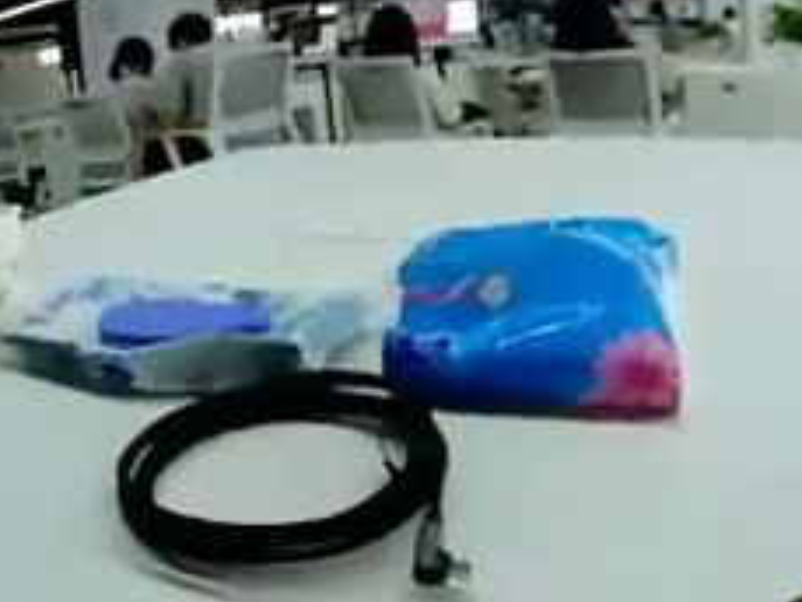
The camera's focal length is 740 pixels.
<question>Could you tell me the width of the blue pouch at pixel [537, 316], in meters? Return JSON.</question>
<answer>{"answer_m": 0.117}</answer>
